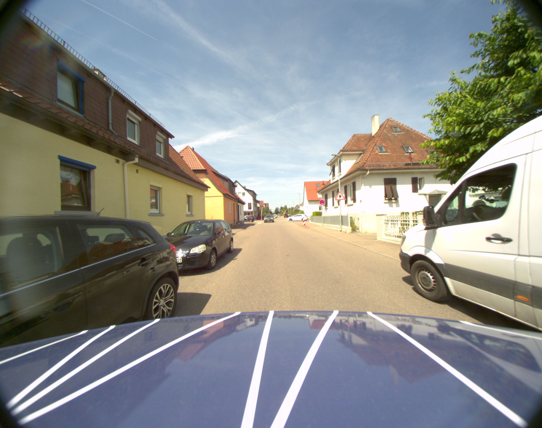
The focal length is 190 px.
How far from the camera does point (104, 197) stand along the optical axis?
19.5 feet

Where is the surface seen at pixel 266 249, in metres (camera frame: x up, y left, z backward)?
(-1.60, 0.29, -9.18)

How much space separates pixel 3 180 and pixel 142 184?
157 inches

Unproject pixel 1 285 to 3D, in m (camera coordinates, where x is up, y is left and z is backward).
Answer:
(-0.54, 2.11, -1.48)

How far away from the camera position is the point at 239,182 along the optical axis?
5731 centimetres

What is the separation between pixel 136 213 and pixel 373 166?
1497cm

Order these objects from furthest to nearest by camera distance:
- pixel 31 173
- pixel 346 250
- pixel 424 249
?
pixel 346 250 → pixel 31 173 → pixel 424 249

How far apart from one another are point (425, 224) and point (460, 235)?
413 millimetres

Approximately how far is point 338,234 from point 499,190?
1203 cm

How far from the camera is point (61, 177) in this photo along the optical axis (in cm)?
506

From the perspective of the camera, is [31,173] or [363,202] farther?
[363,202]

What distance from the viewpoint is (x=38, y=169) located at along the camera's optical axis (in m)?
4.27

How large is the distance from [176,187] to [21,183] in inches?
254

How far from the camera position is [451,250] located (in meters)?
2.76

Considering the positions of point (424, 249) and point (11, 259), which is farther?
point (424, 249)

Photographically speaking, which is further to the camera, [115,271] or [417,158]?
[417,158]

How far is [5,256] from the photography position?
1.34 m

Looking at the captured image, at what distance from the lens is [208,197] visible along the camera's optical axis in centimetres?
2032

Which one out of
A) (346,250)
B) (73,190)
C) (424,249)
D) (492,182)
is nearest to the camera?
(492,182)

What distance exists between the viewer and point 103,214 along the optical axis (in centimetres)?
590

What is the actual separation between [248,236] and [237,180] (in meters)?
44.6

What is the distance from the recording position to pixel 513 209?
81.5 inches

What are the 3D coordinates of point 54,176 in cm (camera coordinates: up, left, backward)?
(95, 524, -459)
